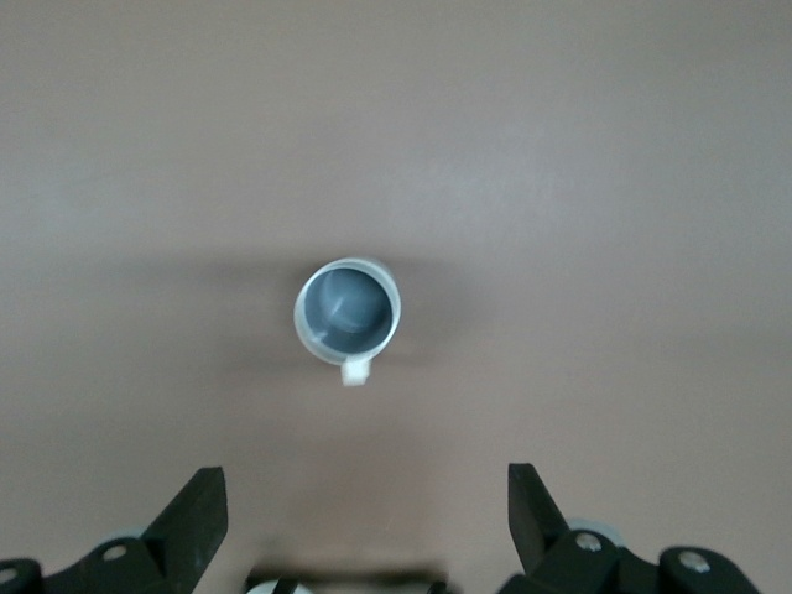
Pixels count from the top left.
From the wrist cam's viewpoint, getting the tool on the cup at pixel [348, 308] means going up.
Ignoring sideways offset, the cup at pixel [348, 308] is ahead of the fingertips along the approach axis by 12 in.
